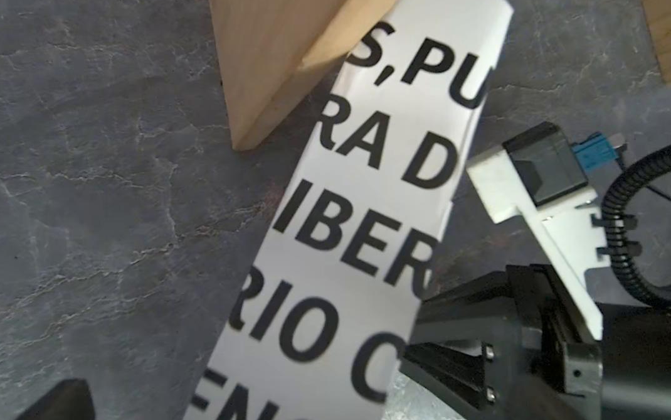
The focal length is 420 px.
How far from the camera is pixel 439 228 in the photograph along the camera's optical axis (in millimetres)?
112

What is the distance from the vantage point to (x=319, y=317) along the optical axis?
107 mm

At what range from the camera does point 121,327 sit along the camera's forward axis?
0.224m

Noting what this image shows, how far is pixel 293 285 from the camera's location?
10.8cm

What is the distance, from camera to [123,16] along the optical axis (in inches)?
9.06

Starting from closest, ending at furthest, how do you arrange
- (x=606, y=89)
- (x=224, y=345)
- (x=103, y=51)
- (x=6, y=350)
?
(x=224, y=345) < (x=6, y=350) < (x=103, y=51) < (x=606, y=89)

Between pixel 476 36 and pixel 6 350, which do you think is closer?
pixel 476 36

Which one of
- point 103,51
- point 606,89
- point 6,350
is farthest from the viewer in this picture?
point 606,89

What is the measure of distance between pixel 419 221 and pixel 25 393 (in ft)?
0.714

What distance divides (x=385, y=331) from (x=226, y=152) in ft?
0.570

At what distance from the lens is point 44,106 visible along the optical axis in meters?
0.213

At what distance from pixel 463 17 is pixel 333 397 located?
100 millimetres

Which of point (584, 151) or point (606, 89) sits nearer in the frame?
point (584, 151)

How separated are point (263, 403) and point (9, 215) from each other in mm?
189

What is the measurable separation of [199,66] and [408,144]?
17.9cm

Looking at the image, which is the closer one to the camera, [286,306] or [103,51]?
[286,306]

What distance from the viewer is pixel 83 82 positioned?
0.221 metres

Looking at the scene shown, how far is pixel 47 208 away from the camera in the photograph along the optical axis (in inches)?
8.37

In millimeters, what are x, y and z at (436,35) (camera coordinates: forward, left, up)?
(120, -28, 47)

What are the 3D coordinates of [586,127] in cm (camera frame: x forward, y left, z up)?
(35.9, -19.9, 6.4)

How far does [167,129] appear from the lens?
237mm

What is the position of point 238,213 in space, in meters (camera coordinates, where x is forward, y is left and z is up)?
(0.251, 0.059, -0.001)

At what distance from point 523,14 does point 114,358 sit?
1.206ft
